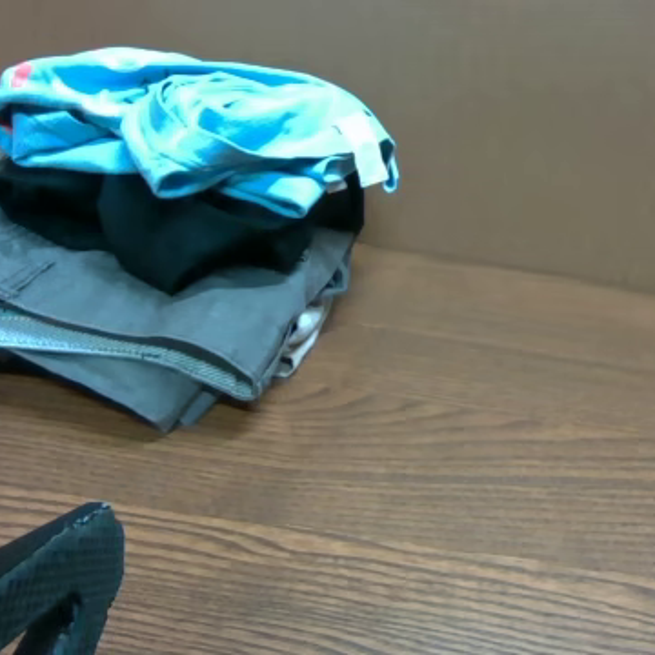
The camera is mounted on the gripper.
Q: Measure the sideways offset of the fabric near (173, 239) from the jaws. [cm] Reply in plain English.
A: Something like 12.8 centimetres to the left.
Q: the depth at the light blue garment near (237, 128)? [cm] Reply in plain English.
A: Around 32.9 centimetres.
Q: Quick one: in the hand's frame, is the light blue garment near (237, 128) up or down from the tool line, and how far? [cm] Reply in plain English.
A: For the arm to point straight at the light blue garment near (237, 128), its up/down shift in the end effector's frame is 2.8 centimetres up.
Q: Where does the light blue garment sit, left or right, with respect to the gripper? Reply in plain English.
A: Left.
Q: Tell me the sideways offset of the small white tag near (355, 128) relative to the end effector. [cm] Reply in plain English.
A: Estimate: 3.4 centimetres to the left.
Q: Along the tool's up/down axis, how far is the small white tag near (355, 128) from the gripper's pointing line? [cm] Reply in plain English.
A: The small white tag near (355, 128) is 2.0 centimetres up.
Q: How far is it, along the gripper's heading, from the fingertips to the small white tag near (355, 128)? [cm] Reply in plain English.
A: Approximately 33.0 centimetres.
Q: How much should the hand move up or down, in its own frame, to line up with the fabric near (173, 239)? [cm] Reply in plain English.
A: The gripper's vertical error to the fabric near (173, 239), expressed in its own frame, is 2.6 centimetres down.
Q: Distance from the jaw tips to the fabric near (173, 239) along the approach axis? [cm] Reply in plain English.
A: About 24.0 centimetres.
